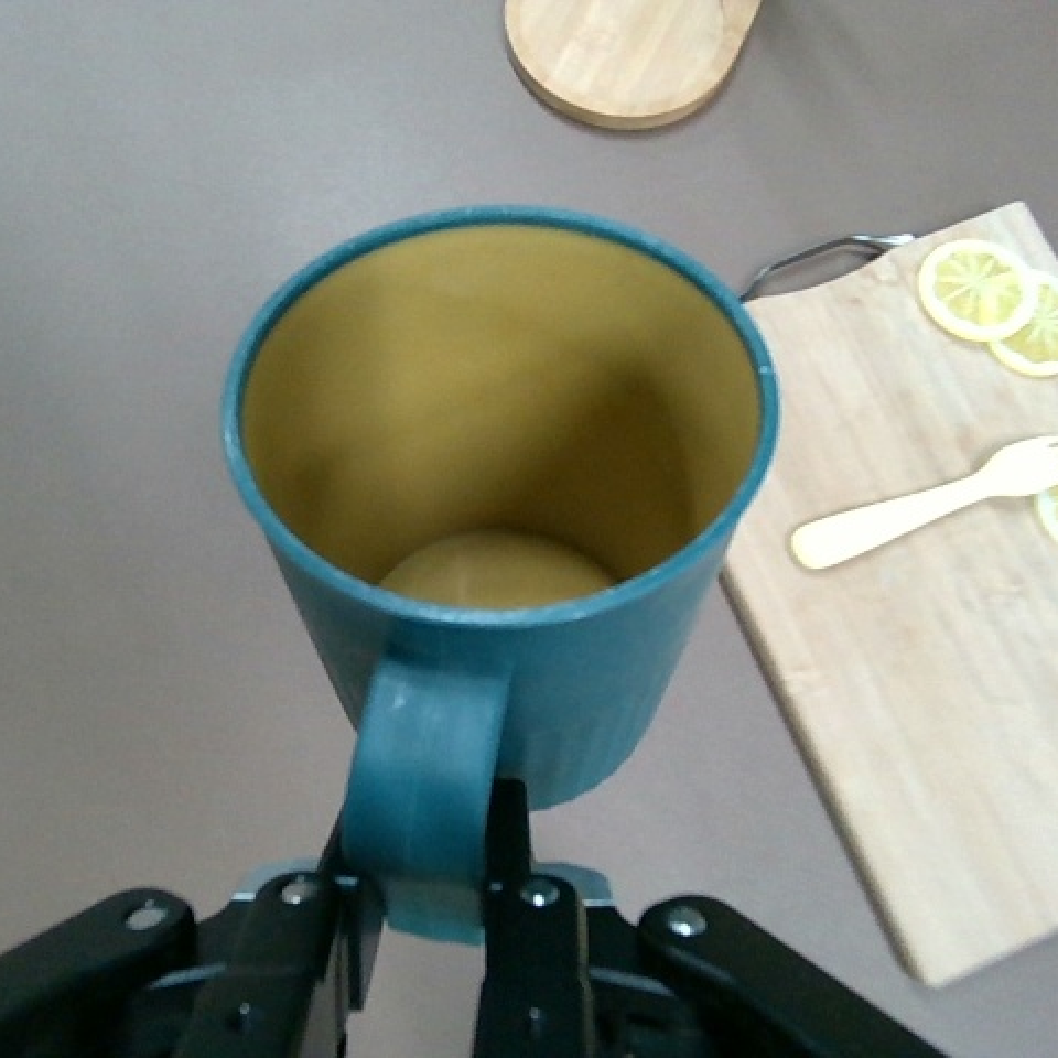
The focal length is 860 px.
Which way does the handle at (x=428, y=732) have to go in the picture to reach the cup? Up or down?
A. up
B. down
A
Does the handle measure less than 4 cm in width?
A. Yes
B. No
A
Hey, how would you shift the cup at (x=501, y=413) so it ends up where the wooden cutting board at (x=981, y=684) is? Use the camera's left/right, up/down and forward/back.
A. left by 23.1 cm, down by 9.6 cm, forward by 22.4 cm
B. right by 23.1 cm, up by 9.6 cm, forward by 22.4 cm
C. left by 23.1 cm, up by 9.6 cm, forward by 22.4 cm
D. right by 23.1 cm, down by 9.6 cm, forward by 22.4 cm
D
Seen from the camera, does the wooden cutting board at (x=981, y=684) have to move closer or farther to get over to the handle?
A. farther
B. closer
B
